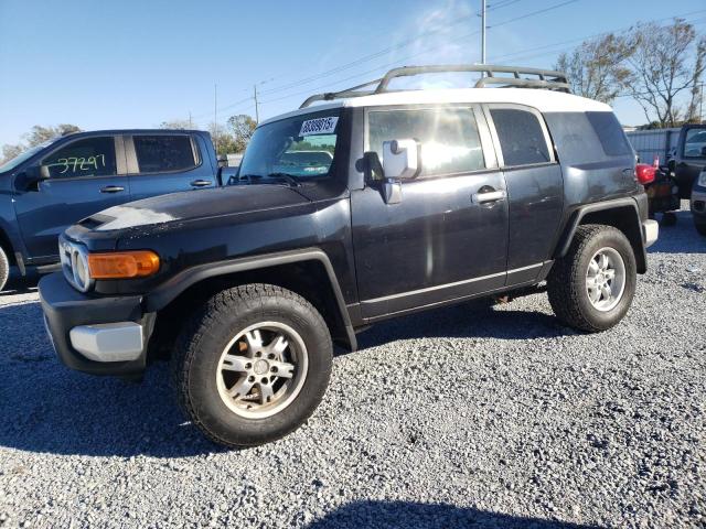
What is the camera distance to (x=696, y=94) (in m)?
39.3

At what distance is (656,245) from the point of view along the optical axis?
7.73m

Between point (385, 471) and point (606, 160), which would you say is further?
point (606, 160)

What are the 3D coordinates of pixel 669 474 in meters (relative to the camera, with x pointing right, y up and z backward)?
(1.42, -0.94, -2.29)

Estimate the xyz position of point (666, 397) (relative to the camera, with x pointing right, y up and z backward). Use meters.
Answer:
(1.83, -0.78, -2.98)

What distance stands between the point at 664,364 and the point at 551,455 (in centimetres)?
150

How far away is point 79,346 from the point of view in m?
2.53

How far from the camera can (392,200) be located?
3084 millimetres

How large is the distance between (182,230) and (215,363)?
27.3 inches

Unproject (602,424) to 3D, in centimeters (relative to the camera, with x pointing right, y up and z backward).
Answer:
(134, -86, -274)

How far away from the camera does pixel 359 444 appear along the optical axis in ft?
8.87

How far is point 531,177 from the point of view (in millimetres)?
3684

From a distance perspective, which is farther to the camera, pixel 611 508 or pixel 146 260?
pixel 146 260

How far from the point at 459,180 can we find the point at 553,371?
1.43m

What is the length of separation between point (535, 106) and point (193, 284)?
2.87m

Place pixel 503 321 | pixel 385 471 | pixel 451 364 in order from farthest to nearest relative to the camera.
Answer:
pixel 503 321, pixel 451 364, pixel 385 471

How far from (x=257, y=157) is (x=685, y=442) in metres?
3.20

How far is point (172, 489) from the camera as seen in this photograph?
2406 mm

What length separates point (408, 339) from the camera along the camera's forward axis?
4199 mm

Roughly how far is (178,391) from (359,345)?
1.82 metres

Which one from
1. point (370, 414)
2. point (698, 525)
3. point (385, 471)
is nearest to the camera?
point (698, 525)

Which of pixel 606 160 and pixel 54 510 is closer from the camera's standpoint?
pixel 54 510

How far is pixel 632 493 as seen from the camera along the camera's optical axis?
2.19 m
